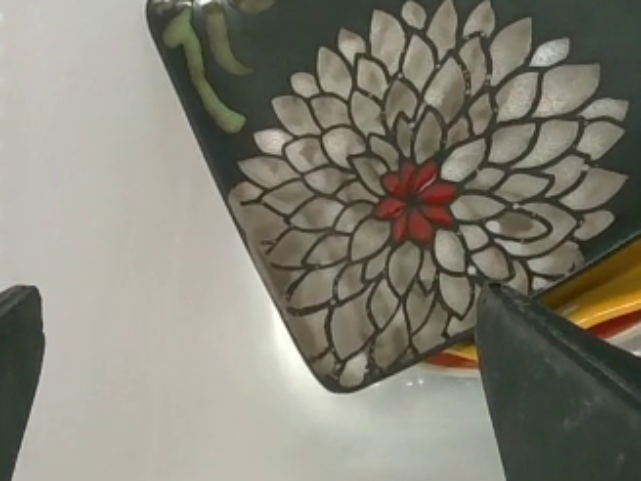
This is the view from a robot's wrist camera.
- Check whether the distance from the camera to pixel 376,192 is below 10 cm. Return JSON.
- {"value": false}
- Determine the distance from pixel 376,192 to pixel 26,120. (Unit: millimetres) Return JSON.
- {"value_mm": 125}
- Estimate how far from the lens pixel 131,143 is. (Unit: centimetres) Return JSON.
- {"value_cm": 29.9}
